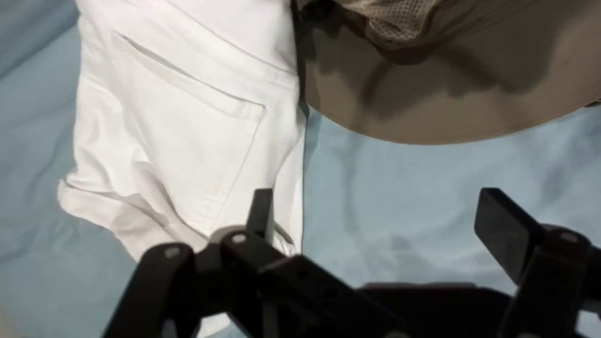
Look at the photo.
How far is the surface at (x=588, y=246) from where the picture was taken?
approximately 11.2 centimetres

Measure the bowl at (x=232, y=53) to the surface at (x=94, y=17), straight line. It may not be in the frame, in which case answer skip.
skip

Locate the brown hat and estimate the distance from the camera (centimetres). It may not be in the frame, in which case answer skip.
(x=439, y=114), 28.1 centimetres

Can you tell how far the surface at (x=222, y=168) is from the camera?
approximately 29.6 centimetres

